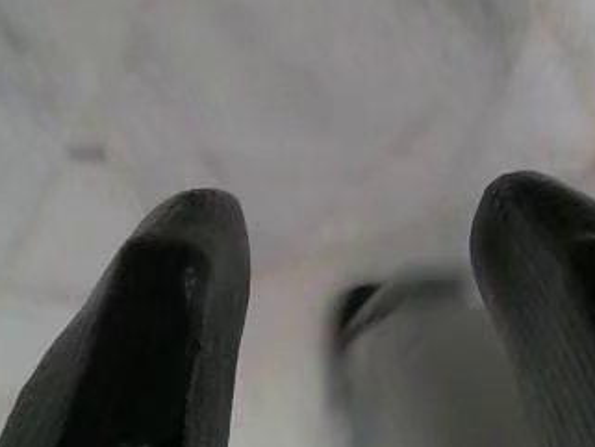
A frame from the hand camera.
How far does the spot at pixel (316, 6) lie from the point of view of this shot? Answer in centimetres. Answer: The depth is 64.8 cm.
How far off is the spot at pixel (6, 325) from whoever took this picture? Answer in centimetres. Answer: That's 66.3 cm.
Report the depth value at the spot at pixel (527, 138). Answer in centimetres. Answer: It's roughly 62.9 cm from the lens.
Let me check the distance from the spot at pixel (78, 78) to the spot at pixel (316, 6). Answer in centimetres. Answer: Roughly 21.8 cm.
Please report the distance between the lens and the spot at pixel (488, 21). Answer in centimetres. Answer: It's about 63.7 cm away.
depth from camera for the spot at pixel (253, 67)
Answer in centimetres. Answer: It's roughly 64.9 cm from the lens.
